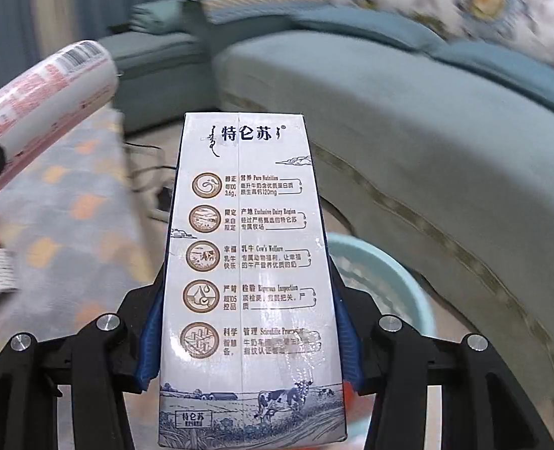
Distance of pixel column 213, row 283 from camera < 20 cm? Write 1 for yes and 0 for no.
1

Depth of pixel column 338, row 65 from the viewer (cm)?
72.6 cm

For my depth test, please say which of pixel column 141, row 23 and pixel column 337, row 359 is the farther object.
pixel column 141, row 23

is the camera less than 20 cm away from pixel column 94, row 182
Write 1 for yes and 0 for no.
0

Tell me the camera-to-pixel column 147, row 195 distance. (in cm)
99.9 cm

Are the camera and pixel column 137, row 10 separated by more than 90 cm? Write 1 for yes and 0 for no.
1

